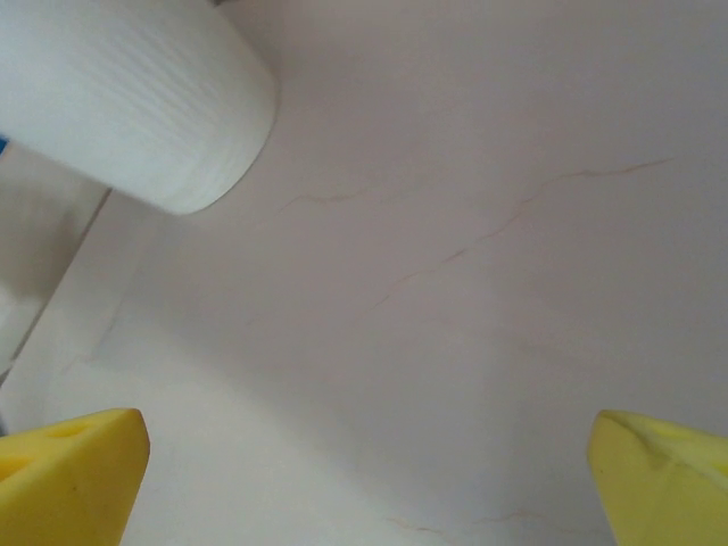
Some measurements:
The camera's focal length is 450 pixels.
<question>Is the surface at (44, 241) at less than 50 cm from the camera?
A: Yes
B: No</question>
<answer>B</answer>
<question>Is the surface at (484, 39) at less than 20 cm from the camera?
A: No
B: Yes</question>
<answer>A</answer>
<question>Is the surface at (231, 334) at less than 100 cm from the camera?
A: Yes
B: No</question>
<answer>A</answer>
